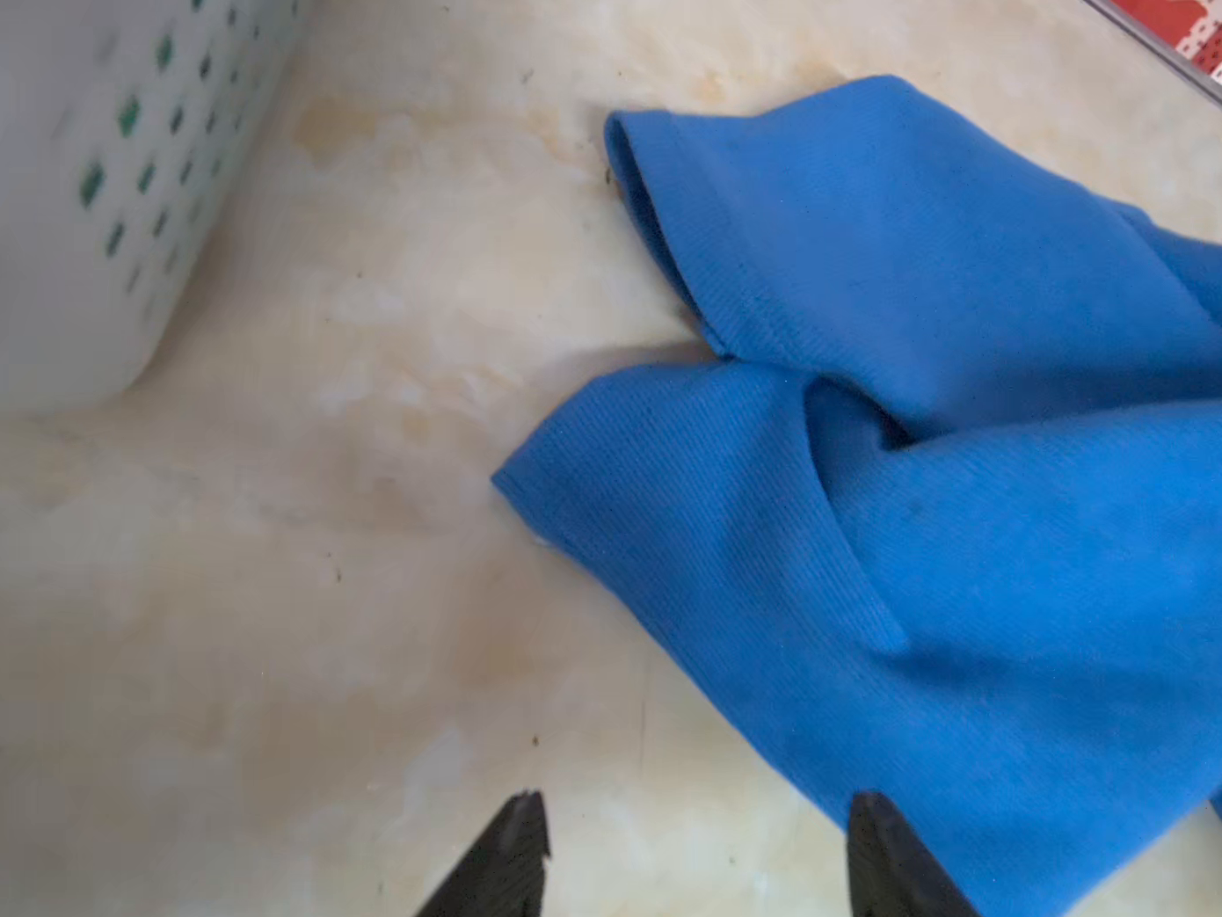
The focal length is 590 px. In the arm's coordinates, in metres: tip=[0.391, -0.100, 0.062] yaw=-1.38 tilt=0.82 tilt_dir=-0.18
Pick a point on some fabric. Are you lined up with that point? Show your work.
Fabric: pixel (1003, 525)
Where the gripper would land, going straight down: (605, 781)
Gap right in the image ~ 0.073 m
Gap up in the image ~ 0.052 m
Image right, in the arm's axes = (cos(yaw), sin(yaw)) = (cos(-1.38), sin(-1.38)) = (0.190, -0.982)
Image up, in the arm's axes = (-sin(yaw), cos(yaw)) = (0.982, 0.190)
Move = gap right * image right + gap up * image up = 0.073 * (0.190, -0.982) + 0.052 * (0.982, 0.190) = (0.065, -0.062) m
Goal = tip + move = (0.391, -0.100) + (0.065, -0.062) = (0.456, -0.162) m
Length of the move = sqrt(0.065**2 + (-0.062)**2) = 0.090 m
Lined up (within 0.02 m)? 0.090 >= 0.02, so no
